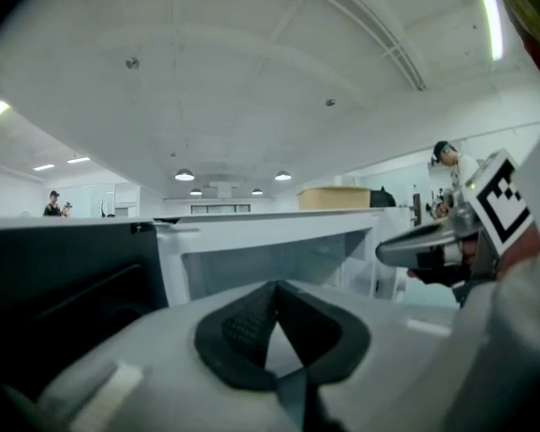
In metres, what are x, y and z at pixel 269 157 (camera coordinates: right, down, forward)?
(-0.036, -2.155, 5.040)

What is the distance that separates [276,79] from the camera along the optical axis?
2176 millimetres

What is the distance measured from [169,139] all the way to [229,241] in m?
4.678

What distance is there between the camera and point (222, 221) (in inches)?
5.07

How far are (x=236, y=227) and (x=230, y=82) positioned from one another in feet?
11.144

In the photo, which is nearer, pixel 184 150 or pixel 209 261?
pixel 209 261

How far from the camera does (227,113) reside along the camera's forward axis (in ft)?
9.632

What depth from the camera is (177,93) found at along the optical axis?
206.6cm

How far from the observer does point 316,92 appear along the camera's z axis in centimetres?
245.5

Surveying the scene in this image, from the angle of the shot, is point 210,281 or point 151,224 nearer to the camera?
point 151,224

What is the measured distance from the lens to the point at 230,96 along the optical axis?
2.479 m

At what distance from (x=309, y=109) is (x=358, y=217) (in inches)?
153.18

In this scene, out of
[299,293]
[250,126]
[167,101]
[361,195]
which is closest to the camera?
[299,293]

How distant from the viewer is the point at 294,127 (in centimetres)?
361.3

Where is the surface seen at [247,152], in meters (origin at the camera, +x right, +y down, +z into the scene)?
(-0.788, -2.174, 4.647)

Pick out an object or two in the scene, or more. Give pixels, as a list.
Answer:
- dark door (57, 284)

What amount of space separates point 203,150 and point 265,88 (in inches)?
107.98

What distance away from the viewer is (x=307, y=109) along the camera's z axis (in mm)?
2985
